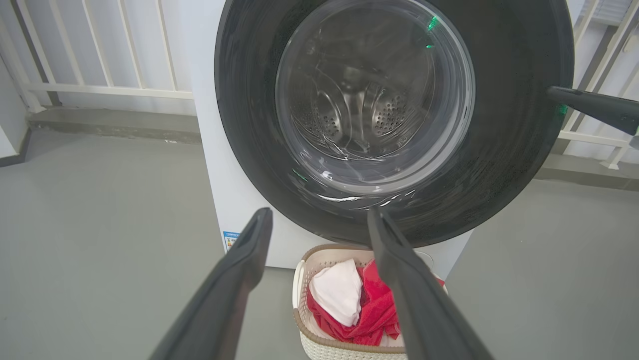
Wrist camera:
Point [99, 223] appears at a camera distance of 65.5 cm.
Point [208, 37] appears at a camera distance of 36.4 cm.
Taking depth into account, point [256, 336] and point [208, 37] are 55.2 cm apart.
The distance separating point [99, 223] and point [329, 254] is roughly 65.1 cm.
